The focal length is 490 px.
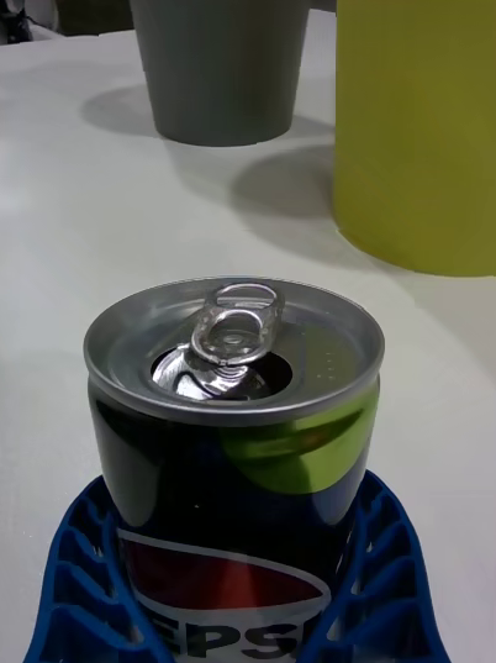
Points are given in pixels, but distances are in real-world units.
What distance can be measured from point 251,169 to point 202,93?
0.090 m

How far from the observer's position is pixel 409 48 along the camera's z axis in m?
0.239

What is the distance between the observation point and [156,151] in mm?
469

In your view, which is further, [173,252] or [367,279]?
[173,252]

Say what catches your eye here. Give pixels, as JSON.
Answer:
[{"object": "Pepsi logo", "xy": [227, 578]}]

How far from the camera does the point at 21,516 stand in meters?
0.186

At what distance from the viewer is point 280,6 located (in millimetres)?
411

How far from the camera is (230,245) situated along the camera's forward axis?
0.340m

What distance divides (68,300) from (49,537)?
14.8 centimetres

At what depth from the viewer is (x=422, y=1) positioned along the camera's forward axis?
0.727 ft

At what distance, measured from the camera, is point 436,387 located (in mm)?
244

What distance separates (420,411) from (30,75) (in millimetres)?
733

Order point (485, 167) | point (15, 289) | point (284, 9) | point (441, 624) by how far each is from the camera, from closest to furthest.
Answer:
point (441, 624) → point (485, 167) → point (15, 289) → point (284, 9)

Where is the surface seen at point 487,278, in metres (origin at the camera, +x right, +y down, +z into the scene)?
(0.154, -0.034, 0.313)

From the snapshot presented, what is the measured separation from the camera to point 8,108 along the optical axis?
57.2cm

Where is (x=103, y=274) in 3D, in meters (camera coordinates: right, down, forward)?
(-0.094, -0.037, 0.310)

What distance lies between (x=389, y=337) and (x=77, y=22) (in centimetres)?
514.7

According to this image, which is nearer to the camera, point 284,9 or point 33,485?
point 33,485
